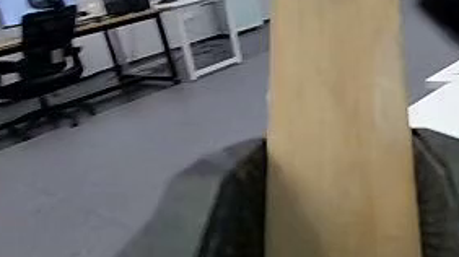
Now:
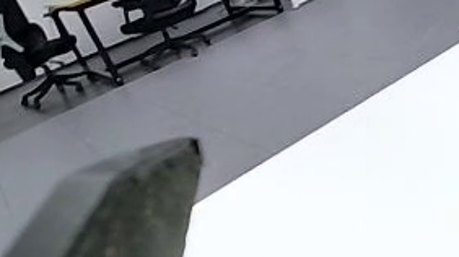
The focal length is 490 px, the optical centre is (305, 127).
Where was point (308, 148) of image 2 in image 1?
hidden
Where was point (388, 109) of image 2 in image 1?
hidden
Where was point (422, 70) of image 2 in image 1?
hidden
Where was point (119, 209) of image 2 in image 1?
on the gripper
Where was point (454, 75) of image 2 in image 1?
hidden
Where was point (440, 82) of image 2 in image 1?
hidden
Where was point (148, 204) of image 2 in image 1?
on the gripper
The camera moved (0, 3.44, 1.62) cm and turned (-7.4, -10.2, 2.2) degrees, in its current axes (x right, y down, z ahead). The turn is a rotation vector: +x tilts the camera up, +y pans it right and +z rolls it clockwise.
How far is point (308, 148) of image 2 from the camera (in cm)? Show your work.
Same point in image 1: hidden, so can't triangulate
Depth by eye: about 53.0 cm
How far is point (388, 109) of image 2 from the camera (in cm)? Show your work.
Same point in image 1: hidden, so can't triangulate
Depth by eye: about 56.5 cm
